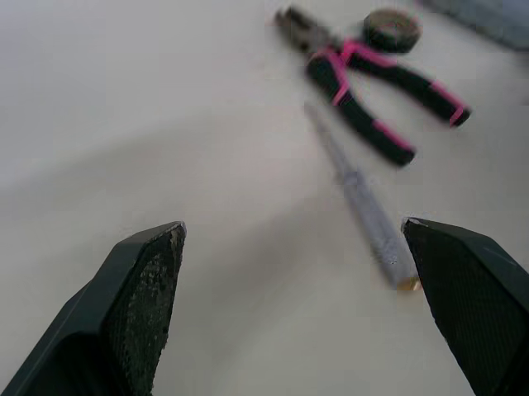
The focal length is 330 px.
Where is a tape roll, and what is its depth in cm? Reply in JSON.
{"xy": [392, 30], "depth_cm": 23.4}
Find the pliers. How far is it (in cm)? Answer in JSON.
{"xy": [331, 53], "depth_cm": 21.2}
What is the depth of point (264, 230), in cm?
15.3
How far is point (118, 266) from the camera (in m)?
0.07
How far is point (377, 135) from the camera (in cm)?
18.4
